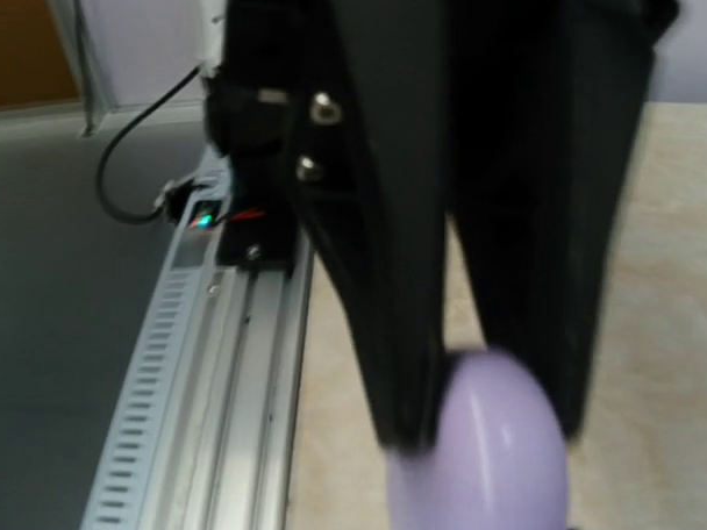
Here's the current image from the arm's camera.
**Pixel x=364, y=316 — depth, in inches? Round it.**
4 in

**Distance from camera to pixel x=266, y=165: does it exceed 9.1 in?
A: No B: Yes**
B

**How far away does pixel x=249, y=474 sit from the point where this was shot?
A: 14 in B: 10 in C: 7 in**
A

